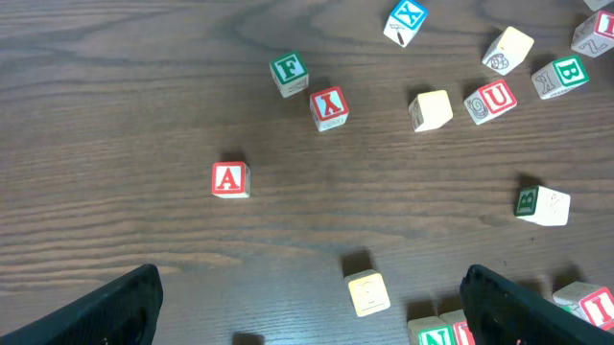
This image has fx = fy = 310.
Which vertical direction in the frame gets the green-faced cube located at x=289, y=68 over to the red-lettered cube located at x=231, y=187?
Down.
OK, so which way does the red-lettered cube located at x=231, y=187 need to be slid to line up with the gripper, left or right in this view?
Right.
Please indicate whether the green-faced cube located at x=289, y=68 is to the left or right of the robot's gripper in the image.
Left.
